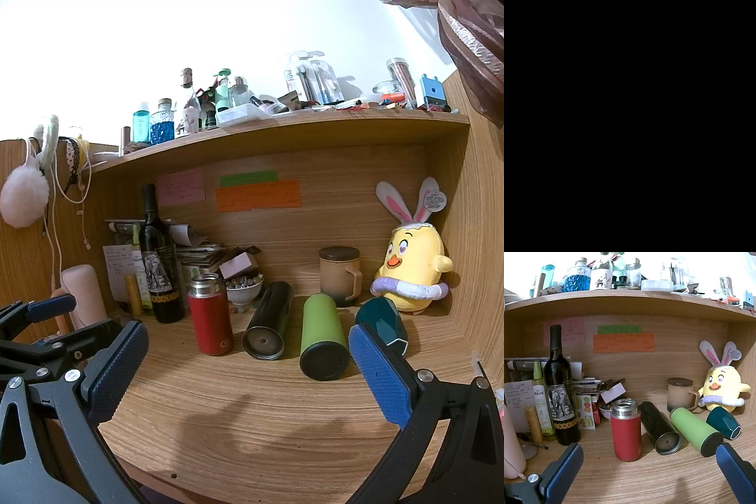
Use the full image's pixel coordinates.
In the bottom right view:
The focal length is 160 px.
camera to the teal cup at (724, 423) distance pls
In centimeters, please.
39.5cm

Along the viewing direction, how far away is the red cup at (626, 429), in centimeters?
29.9cm

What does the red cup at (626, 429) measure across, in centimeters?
5.8cm

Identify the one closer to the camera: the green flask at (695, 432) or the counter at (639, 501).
the counter

